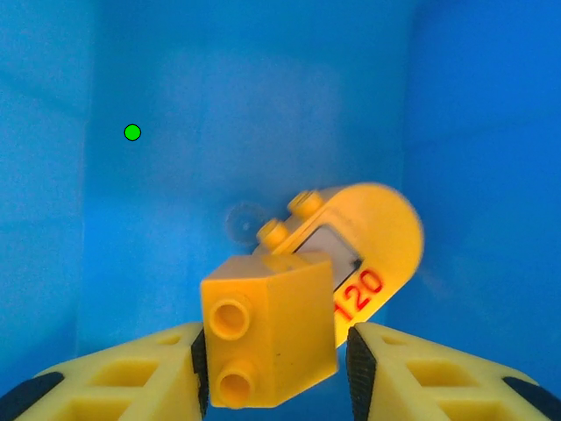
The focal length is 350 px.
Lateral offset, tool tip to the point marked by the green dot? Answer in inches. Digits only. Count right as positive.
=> -2.3
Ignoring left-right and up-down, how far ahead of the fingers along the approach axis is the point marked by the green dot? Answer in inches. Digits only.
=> 2.5
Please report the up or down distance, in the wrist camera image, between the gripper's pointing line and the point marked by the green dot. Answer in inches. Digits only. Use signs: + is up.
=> +1.6
